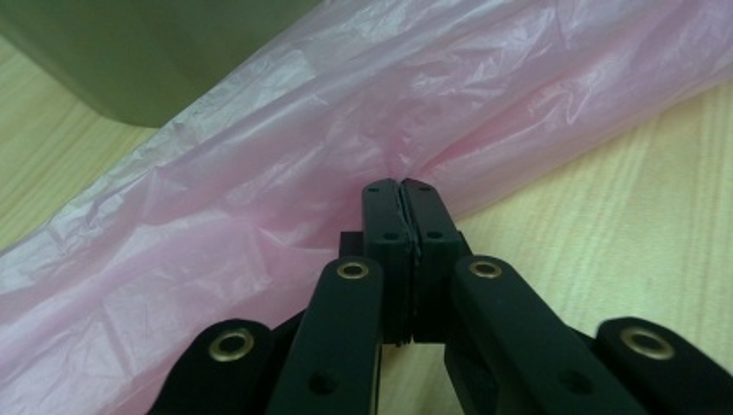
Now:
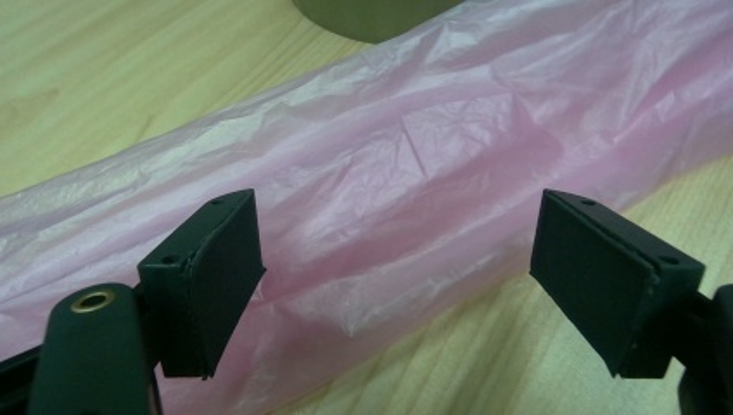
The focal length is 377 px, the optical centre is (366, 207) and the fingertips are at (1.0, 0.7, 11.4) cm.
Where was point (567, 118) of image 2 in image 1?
[322, 235]
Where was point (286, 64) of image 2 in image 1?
[49, 170]
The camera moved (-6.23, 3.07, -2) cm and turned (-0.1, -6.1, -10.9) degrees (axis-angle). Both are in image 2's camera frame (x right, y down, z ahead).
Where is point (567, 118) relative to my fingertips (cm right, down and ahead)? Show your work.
Same point in image 1: (322, 235)
Lens distortion: small
With the camera's turn undone = (322, 235) rotated by (0.1, 6.1, 10.9) degrees = (358, 229)
Disparity in x = 358 - 567 = -209 px
Pixels from centre = 358 - 366 = -8 px
Depth = (focal length · move right - pixels from centre · move ahead) / disparity = (377 · (-6.23) - (-8) · (-2)) / (-209) = (-2348.71 - 16) / (-209) = -2364.71 / (-209) = 11.3 cm
Right of the camera = (x - centre x) · depth / focal length = (567 - 366) · 11.3 / 377 = 6.0 cm
Down from the camera = (y - centre y) · depth / focal length = (118 - 207) · 11.3 / 377 = -2.7 cm
From the fingertips = (right, down, depth) - fingertips = (6.0, -2.7, 11.3) - (1.0, 0.7, 11.4) = (5.0, -3.4, -0.1) cm
Would the fingertips close on that exact spot? no
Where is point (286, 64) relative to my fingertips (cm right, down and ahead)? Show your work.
Same point in image 1: (49, 170)
Lens distortion: small
With the camera's turn undone = (49, 170) rotated by (0.1, 6.1, 10.9) degrees = (123, 121)
Disparity in x = 123 - 286 = -163 px
Pixels from centre = 123 - 366 = -243 px
Depth = (focal length · move right - pixels from centre · move ahead) / disparity = (377 · (-6.23) - (-243) · (-2)) / (-163) = (-2348.71 - 486) / (-163) = -2834.71 / (-163) = 17.4 cm
Right of the camera = (x - centre x) · depth / focal length = (286 - 366) · 17.4 / 377 = -3.7 cm
Down from the camera = (y - centre y) · depth / focal length = (64 - 207) · 17.4 / 377 = -6.6 cm
From the fingertips = (right, down, depth) - fingertips = (-3.7, -6.6, 17.4) - (1.0, 0.7, 11.4) = (-4.7, -7.3, 6.0) cm
Would the fingertips close on that exact spot? no
